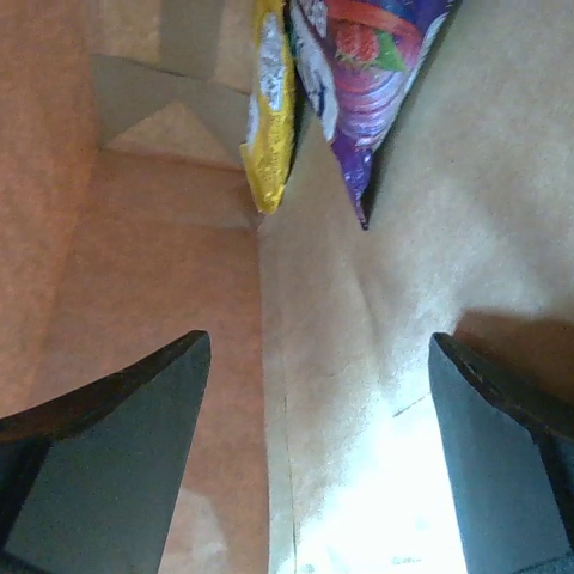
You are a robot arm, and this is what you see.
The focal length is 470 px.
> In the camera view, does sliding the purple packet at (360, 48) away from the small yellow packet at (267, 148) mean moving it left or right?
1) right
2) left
1
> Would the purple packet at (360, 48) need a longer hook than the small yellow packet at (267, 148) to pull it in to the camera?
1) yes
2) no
2
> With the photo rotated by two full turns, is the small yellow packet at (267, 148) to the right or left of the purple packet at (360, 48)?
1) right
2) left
2
